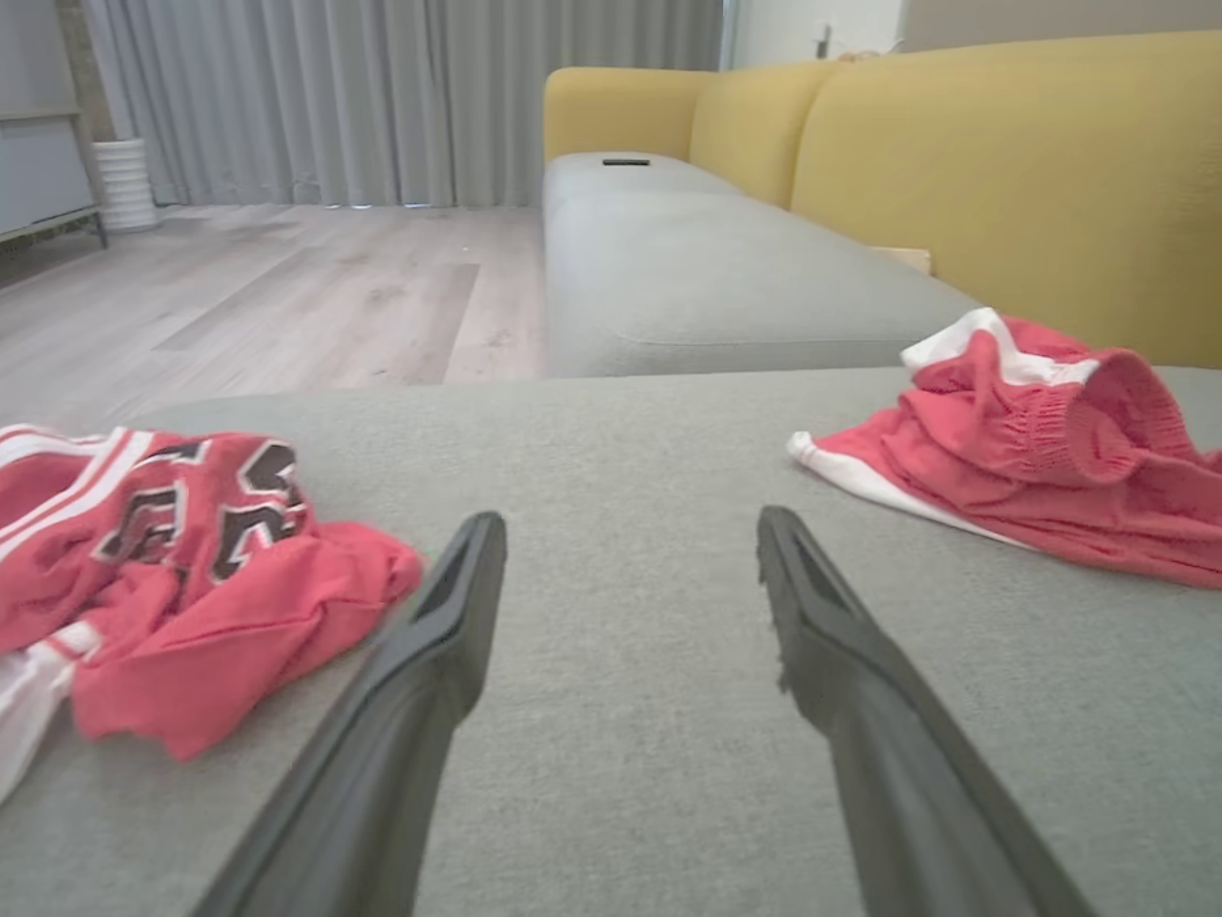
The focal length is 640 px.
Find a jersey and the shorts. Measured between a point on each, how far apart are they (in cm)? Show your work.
Jersey: at (117, 562), depth: about 23.8 cm
Shorts: at (1073, 460), depth: about 28.2 cm
Gap across the image: about 39.6 cm
Depth gap = 28.2 - 23.8 = 4.4 cm
Straight-line distance = sqrt(gap across the image^2 + depth gap^2) = sqrt(39.6^2 + 4.4^2) = 39.8 cm
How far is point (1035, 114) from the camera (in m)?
0.835
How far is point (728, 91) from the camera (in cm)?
220.2
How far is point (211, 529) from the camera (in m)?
0.237
